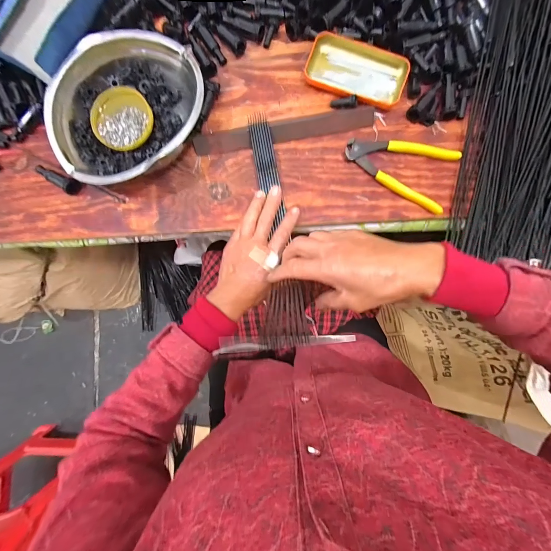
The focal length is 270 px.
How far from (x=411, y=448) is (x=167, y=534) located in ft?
0.57

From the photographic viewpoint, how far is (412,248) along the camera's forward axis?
0.27m

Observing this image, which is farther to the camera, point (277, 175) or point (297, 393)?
point (277, 175)

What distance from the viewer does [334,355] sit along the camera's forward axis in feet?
1.56

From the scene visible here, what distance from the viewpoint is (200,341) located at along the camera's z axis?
33.9 cm

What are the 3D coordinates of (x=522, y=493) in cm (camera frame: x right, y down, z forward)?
(13.7, 12.1, 15.2)

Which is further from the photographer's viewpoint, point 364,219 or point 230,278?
point 364,219

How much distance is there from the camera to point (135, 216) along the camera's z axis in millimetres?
410

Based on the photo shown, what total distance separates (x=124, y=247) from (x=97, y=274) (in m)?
0.13

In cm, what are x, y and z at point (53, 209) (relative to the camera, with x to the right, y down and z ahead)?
(-33.6, -10.0, 41.5)

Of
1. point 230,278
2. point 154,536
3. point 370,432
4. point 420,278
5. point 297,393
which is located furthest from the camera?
point 230,278

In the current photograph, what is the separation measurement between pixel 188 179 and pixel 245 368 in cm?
33.6

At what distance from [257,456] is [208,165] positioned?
0.38 m

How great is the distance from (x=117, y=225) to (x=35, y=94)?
0.794ft

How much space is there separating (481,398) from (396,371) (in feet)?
1.39

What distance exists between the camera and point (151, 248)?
3.545ft

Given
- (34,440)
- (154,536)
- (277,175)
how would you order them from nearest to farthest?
(154,536) < (277,175) < (34,440)

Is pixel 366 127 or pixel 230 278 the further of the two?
pixel 366 127

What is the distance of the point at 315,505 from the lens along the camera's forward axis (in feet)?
0.55

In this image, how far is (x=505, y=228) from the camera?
38.4 cm

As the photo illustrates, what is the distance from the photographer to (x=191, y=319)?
0.35 m

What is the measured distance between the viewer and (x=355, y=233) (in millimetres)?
305

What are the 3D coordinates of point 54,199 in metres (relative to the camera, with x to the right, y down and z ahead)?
(-0.335, -0.116, 0.416)
